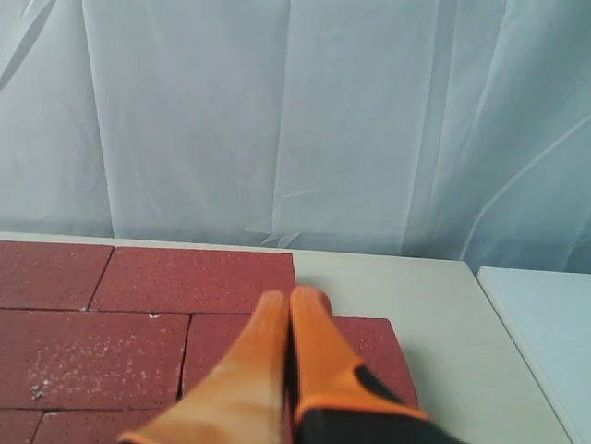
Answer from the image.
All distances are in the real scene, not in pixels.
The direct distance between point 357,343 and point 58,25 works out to 21 in.
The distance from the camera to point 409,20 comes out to 23 in.
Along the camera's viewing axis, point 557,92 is 25 in out.
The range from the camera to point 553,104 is 25 in.
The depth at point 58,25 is 22 in.
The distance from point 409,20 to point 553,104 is 10 in.
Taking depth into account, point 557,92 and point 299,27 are 14 in apart.
